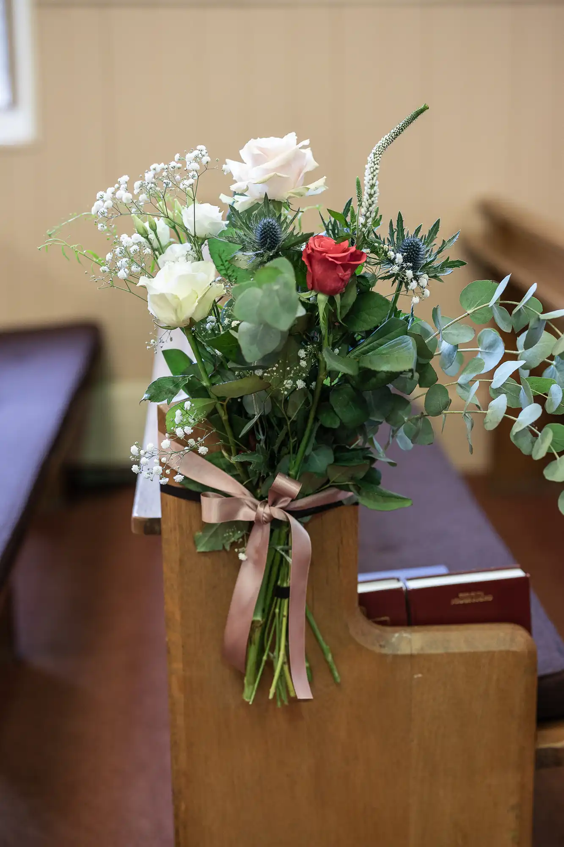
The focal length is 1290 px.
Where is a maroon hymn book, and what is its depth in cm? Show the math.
Position in the image: (471, 598)
Edges: (407, 600), (529, 596)
Size in pixels = √((529 - 407)² + (600 - 596)²) = 122 px
True size ≈ 12.0 cm
Depth = focal length · true size / size in pixels = 1290 · 12.0 / 122 = 126.9 cm
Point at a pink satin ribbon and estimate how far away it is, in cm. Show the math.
Position in the image: (258, 554)
Edges: (218, 467), (299, 698)
Size in pixels = √((299 - 218)² + (698 - 467)²) = 245 px
True size ≈ 20.9 cm
Depth = focal length · true size / size in pixels = 1290 · 20.9 / 245 = 110.0 cm
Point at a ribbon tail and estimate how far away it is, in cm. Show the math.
Position in the image: (298, 608)
Edges: (295, 518), (298, 698)
Size in pixels = √((298 - 295)² + (698 - 518)²) = 180 px
True size ≈ 15.5 cm
Depth = focal length · true size / size in pixels = 1290 · 15.5 / 180 = 111.1 cm
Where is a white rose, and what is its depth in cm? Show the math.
Position in the image: (272, 171)
Edges: (221, 195), (315, 161)
Size in pixels = √((315 - 221)² + (195 - 161)²) = 100 px
True size ≈ 7.8 cm
Depth = focal length · true size / size in pixels = 1290 · 7.8 / 100 = 100.6 cm
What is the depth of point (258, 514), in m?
1.102
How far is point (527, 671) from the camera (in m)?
1.206
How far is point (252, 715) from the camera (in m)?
1.195
